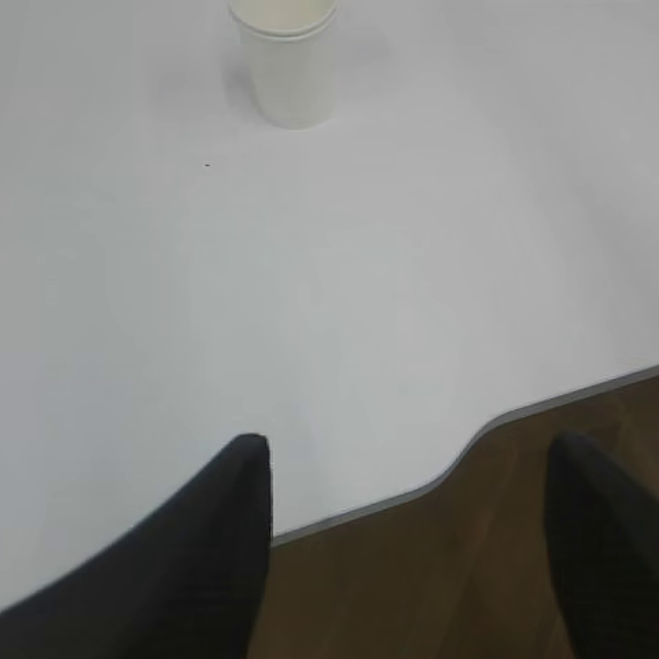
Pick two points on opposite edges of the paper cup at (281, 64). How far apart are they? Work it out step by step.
Real span ≈ 5.7 cm
Opposite edges: (246, 64), (334, 64)
Span in pixels = 334 - 246 = 88 px
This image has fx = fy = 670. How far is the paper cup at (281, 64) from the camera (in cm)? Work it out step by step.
Distance = focal length * real span / span in pixels = 670 * 5.7 / 88 = 43.4 cm
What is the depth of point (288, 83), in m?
0.448
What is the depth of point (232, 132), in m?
0.474
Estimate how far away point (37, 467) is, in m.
0.344
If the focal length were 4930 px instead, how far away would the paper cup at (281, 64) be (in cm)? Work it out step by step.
Distance = focal length * real span / span in pixels = 4930 * 5.7 / 88 = 319.3 cm
